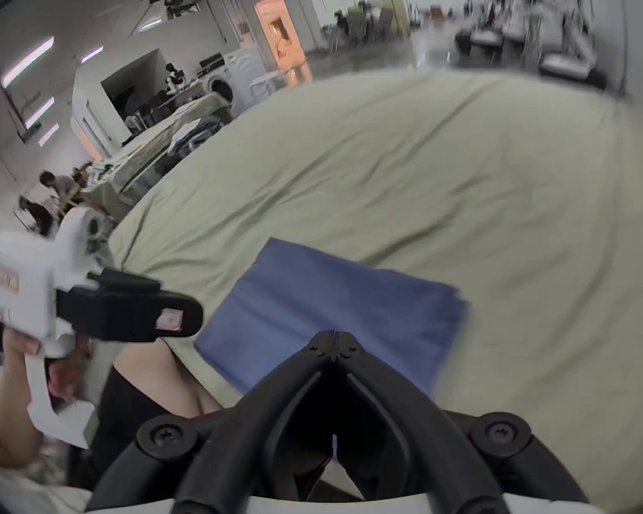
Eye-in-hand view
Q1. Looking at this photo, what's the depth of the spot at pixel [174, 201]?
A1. roughly 0.585 m

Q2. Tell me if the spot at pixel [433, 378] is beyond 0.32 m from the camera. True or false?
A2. false

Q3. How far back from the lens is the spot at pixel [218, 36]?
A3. roughly 4.947 m

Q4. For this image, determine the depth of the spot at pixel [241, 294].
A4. roughly 0.297 m

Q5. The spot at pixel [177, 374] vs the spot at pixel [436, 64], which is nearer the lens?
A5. the spot at pixel [177, 374]

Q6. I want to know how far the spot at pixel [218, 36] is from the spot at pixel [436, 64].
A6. roughly 6.925 m

